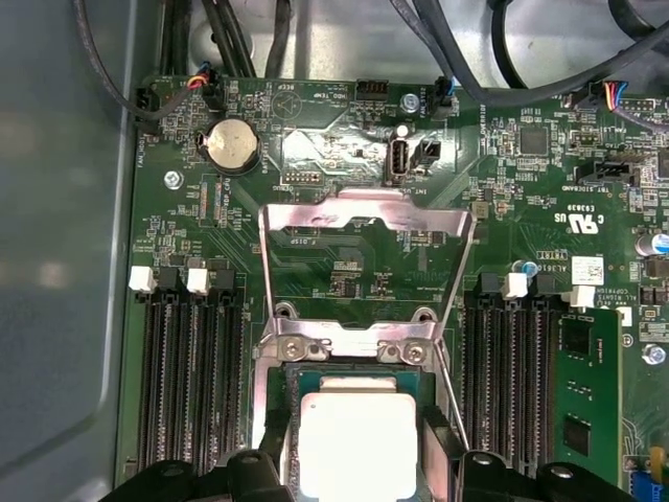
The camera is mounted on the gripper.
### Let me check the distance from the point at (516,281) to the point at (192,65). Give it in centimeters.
I get 16.6cm.

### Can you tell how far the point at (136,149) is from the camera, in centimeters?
About 16.8cm.

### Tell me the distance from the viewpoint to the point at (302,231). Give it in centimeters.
The point at (302,231) sits about 16.5cm away.

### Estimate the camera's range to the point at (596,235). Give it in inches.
6.6in or so.

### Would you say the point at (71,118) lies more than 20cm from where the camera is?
no

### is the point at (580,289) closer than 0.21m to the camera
yes

